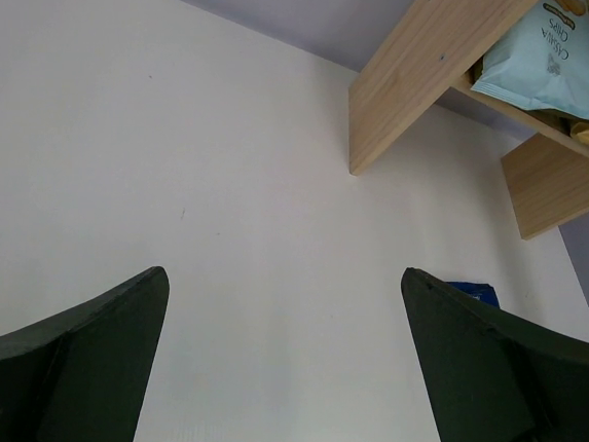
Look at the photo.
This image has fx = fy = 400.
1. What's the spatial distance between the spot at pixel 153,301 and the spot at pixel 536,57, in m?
~0.492 m
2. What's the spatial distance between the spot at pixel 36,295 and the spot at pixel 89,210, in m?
~0.101 m
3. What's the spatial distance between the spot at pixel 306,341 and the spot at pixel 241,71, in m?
~0.418 m
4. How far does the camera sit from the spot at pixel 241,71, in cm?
Somewhere near 62.5 cm.
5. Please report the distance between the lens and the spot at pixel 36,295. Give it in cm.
Close to 36.2 cm.
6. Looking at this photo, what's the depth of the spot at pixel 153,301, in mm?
The camera is 132 mm from the spot at pixel 153,301.
